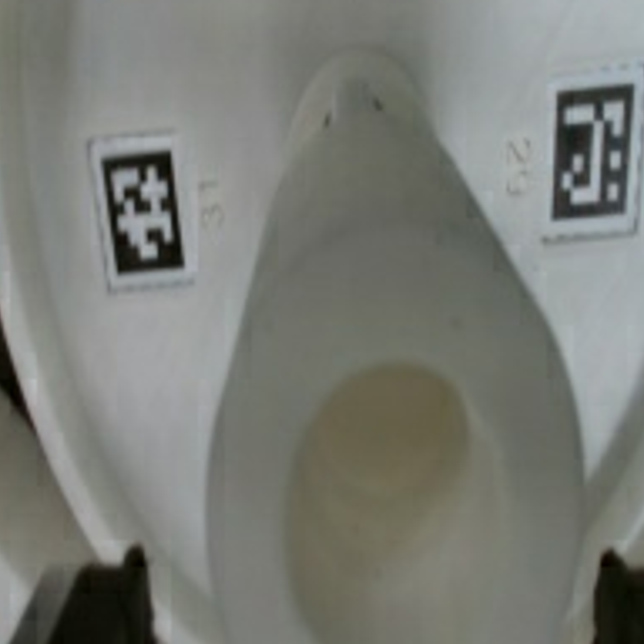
Distance of the disc at x=92, y=85 from the lens?
Answer:
about 14.8 cm
Distance of the point at x=246, y=229 from the lens?
Answer:
about 15.4 cm
Distance of the point at x=172, y=524 from the lens?
Answer:
about 17.7 cm
Distance of the point at x=551, y=313 from the lens?
Answer:
about 15.3 cm
